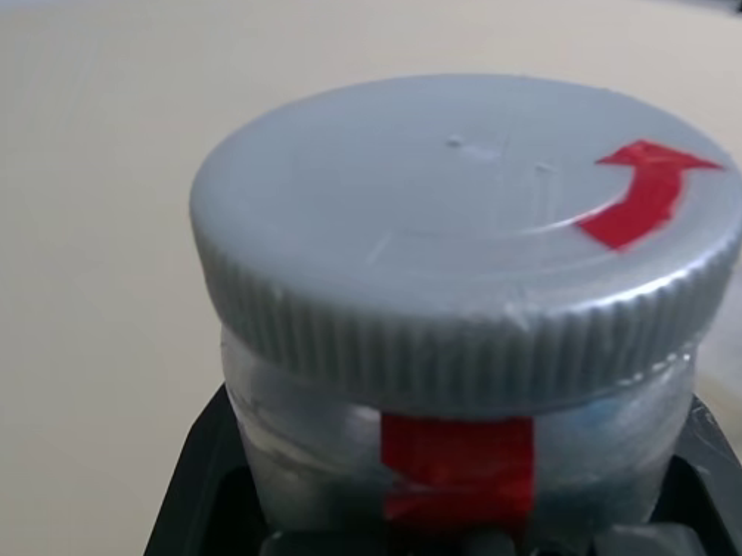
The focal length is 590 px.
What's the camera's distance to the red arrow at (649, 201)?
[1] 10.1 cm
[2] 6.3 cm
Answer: 2
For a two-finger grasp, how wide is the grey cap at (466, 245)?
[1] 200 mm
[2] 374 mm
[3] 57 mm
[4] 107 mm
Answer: 3
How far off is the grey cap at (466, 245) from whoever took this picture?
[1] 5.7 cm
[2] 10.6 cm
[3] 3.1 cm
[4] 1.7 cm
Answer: 1
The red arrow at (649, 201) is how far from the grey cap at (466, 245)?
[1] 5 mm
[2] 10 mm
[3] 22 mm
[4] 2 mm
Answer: 3
